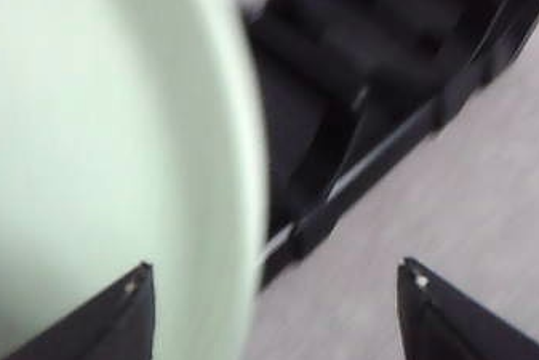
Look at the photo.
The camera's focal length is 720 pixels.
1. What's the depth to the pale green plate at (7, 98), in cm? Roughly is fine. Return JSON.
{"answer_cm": 21}
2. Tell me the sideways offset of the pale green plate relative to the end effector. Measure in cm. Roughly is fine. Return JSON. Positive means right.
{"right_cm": -8}
